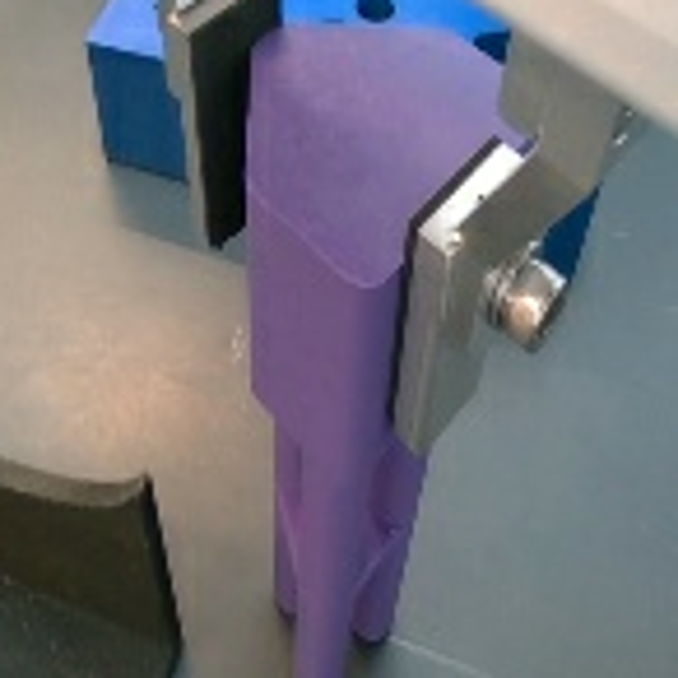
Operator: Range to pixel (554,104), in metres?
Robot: Approximately 0.101 m.
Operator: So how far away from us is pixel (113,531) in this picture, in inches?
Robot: Approximately 7.6 in.
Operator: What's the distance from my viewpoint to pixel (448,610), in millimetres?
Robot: Approximately 249 mm.
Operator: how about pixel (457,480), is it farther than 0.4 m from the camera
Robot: No.
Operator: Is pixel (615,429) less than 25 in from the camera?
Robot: Yes.
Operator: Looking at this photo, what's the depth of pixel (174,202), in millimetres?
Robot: Approximately 352 mm.
